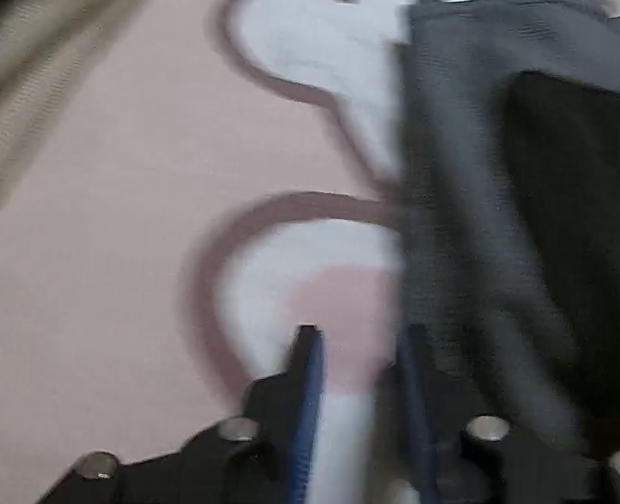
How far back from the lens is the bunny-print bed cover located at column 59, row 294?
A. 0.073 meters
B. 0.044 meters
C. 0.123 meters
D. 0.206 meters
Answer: C
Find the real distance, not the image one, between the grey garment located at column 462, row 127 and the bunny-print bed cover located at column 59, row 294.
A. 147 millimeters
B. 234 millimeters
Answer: A
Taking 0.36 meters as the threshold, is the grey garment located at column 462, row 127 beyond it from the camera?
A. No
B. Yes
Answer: A
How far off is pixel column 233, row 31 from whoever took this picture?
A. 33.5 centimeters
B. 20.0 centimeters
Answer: B
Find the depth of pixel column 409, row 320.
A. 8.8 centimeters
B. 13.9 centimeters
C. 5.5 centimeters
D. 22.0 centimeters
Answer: B
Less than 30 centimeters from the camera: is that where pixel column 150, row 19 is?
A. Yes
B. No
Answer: A
